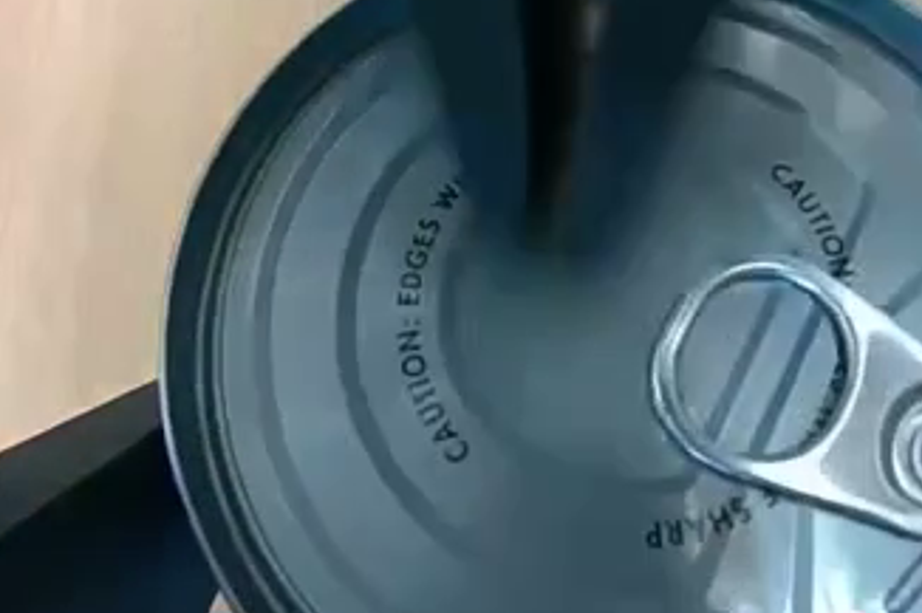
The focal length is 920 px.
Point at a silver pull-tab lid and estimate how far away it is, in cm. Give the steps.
Location: (912, 464)
Endpoints: (797, 499), (888, 317)
Apparent size = sqrt((888 - 797)^2 + (499 - 317)^2) = 203 px
Real size ≈ 1.8 cm
Depth = focal length * real size / apparent size = 920 * 1.8 / 203 = 8.2 cm
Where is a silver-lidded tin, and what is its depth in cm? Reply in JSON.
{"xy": [485, 555], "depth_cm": 7.9}
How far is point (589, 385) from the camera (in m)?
0.083
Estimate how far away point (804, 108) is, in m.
0.087
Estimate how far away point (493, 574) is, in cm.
7.9
